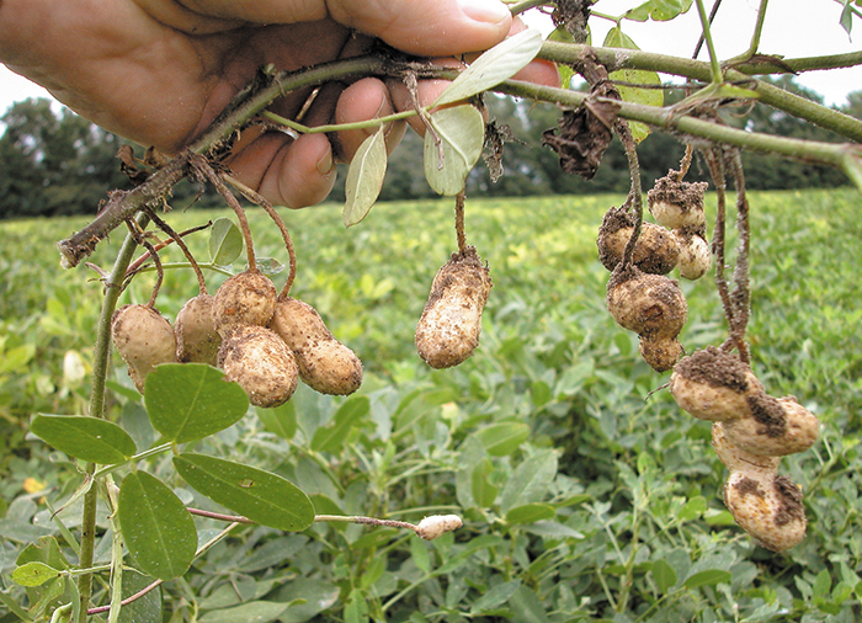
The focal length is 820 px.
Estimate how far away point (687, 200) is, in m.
0.282
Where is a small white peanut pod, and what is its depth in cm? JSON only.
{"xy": [453, 310], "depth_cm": 24.5}
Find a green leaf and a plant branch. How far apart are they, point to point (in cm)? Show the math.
Green leaf: at (248, 491), depth ≈ 22.9 cm
Plant branch: at (209, 144), depth ≈ 27.3 cm
Difference in the image plane ≈ 10.9 cm
Depth difference = 27.3 − 22.9 = 4.4 cm
Straight-line distance = √(difference in the image plane² + depth difference²) = √(10.9² + 4.4²) = 11.8 cm
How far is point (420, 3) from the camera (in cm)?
29.8
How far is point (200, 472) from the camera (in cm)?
23.2
